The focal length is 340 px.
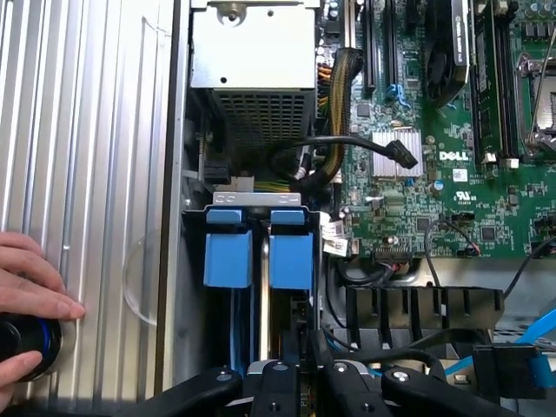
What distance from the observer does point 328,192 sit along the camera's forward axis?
0.26 meters

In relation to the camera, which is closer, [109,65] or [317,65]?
[317,65]

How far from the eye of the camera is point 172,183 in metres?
0.16

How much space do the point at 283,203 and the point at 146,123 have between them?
241 mm

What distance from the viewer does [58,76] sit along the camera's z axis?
1.171 ft

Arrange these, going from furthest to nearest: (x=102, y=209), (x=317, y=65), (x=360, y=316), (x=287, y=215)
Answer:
(x=102, y=209) > (x=317, y=65) > (x=360, y=316) > (x=287, y=215)

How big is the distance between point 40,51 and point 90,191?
0.17 meters

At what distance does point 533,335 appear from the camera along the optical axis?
187 mm

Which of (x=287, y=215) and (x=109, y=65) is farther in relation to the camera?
(x=109, y=65)

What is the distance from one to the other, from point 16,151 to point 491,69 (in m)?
0.46

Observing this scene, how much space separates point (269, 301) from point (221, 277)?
2.7cm

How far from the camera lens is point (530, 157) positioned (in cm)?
30.9

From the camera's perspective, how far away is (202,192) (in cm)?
19.0

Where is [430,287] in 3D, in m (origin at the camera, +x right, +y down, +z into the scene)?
(0.106, 0.052, 0.235)

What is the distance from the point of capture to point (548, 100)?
0.32 m

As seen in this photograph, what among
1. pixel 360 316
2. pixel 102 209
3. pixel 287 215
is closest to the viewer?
pixel 287 215

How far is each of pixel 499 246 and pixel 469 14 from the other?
0.19 meters

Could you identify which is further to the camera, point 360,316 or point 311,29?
point 360,316

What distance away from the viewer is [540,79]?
0.29 m

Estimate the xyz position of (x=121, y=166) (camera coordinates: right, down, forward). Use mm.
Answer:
(-158, -47, 344)

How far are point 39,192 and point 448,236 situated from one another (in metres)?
0.40

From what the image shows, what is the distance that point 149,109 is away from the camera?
351mm

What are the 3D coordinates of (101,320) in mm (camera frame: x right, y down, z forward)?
(-169, 103, 325)
